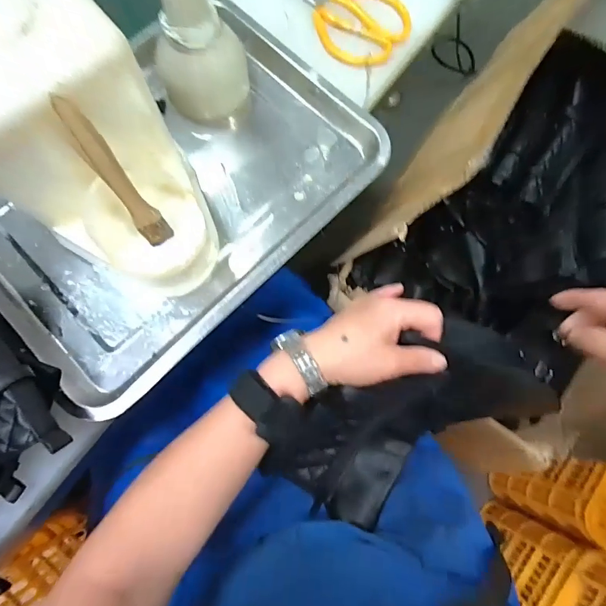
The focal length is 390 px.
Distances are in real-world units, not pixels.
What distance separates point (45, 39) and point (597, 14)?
1872 millimetres

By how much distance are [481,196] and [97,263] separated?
53.5 centimetres

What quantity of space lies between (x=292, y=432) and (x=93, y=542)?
0.15 metres

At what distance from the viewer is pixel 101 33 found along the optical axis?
0.24 m

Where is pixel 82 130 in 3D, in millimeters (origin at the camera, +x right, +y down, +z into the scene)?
(-139, -109, 248)

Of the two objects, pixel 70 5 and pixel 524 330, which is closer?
pixel 70 5

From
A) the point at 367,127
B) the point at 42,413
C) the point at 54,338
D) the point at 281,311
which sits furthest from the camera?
the point at 281,311

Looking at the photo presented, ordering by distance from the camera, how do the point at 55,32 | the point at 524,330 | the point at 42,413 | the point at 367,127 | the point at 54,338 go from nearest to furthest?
the point at 55,32, the point at 42,413, the point at 54,338, the point at 367,127, the point at 524,330

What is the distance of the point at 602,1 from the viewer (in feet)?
4.57

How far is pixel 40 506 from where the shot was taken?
340 mm

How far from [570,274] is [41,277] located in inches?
24.34

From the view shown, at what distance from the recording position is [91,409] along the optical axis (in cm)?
32.7

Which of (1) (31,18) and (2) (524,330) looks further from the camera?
(2) (524,330)

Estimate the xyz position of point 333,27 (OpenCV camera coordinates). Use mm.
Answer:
(34, -307, 438)

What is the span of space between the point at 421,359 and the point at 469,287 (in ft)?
1.18

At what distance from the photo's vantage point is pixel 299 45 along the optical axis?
44.0 centimetres

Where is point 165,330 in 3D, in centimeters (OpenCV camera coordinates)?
(-12.7, 2.6, 36.5)

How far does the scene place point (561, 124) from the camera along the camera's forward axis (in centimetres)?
54.3

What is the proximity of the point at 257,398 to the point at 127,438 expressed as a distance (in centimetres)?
22.6

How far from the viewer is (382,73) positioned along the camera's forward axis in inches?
17.11

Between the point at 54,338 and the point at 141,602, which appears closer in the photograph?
the point at 141,602

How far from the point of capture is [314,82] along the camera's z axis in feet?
1.34

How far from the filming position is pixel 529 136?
0.54 m
